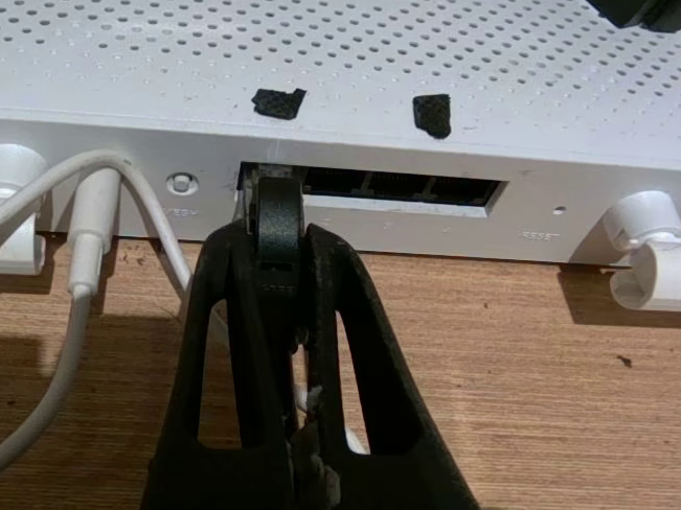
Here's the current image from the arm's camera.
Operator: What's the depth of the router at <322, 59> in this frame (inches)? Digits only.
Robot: 5.7
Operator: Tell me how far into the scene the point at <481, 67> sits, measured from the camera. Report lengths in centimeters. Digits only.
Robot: 15.5
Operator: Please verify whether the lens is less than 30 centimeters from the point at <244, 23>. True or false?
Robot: True
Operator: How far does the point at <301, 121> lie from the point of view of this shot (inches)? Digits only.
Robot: 5.3
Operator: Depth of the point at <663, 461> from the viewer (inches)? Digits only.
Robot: 5.8
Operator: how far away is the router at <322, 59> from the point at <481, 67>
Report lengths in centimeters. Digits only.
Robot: 3.5
